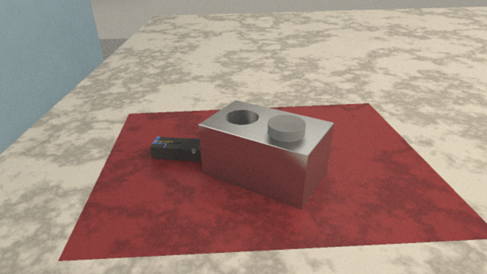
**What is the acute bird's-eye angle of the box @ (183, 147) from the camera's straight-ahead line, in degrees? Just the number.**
84

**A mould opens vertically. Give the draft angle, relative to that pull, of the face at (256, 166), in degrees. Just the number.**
0

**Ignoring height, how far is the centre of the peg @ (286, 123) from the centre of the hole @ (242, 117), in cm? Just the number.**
5.0

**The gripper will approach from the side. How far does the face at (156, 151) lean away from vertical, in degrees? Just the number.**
1

